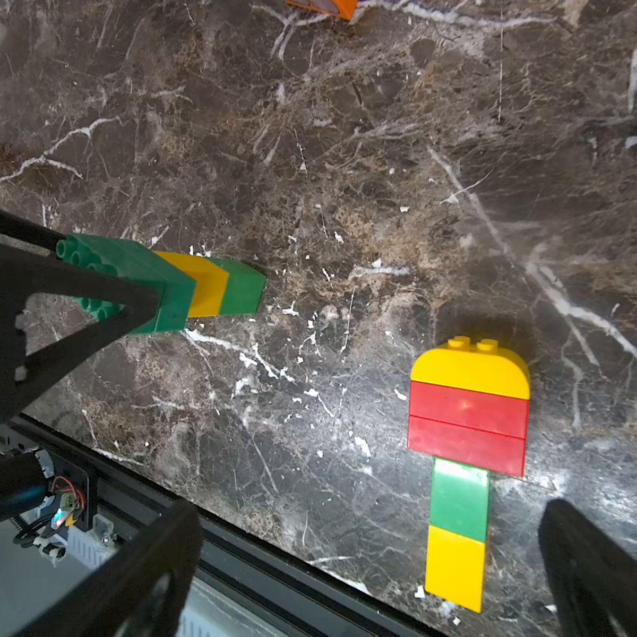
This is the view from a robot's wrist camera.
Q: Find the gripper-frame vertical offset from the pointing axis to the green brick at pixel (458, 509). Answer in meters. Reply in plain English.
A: The TCP, moving up or down in gripper coordinates to center on the green brick at pixel (458, 509), needs to go 0.09 m down.
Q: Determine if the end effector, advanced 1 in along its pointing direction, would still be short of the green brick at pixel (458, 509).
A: Yes.
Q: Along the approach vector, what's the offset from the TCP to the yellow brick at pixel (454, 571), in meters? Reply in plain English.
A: Counting only the direction the gripper points, the yellow brick at pixel (454, 571) is ahead of the jaw tips by 0.06 m.
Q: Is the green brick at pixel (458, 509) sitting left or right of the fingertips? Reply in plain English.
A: Aligning the TCP with the green brick at pixel (458, 509) requires a shift to the right.
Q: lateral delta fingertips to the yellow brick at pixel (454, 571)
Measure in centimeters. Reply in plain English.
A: The lateral move that lines the hand up with the yellow brick at pixel (454, 571) is 5 cm to the right.
